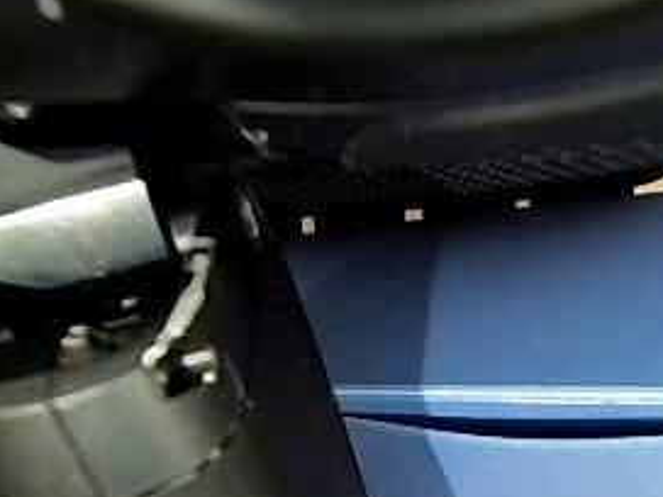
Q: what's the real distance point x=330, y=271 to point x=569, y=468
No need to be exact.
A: 4cm
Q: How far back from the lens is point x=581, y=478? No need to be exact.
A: 8cm
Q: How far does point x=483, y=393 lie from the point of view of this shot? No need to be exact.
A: 8cm
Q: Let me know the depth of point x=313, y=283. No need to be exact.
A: 9cm
